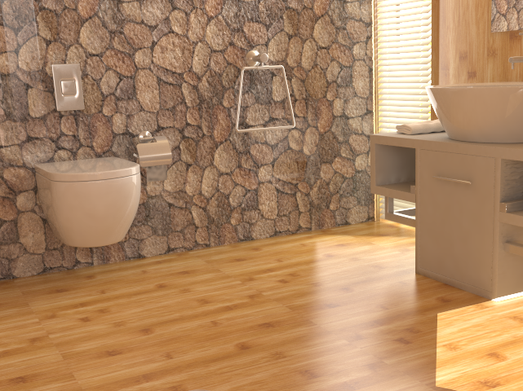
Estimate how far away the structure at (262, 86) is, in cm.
356.5
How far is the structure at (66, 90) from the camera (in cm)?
319.5
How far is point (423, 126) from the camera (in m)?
3.183
